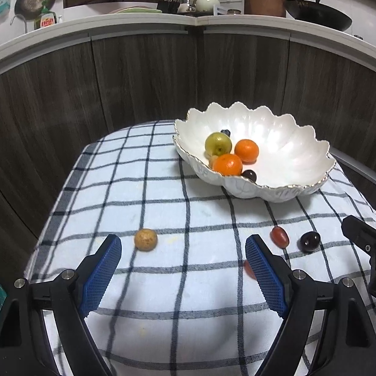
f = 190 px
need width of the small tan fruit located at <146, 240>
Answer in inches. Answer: 1 inch
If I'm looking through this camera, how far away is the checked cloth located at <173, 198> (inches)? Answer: 11 inches
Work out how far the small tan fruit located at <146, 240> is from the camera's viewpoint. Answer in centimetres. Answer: 20 centimetres
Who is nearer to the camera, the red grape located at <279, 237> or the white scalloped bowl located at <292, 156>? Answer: the red grape
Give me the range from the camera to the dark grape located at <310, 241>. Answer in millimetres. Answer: 182 millimetres
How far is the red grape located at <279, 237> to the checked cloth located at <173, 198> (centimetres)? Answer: 16 centimetres
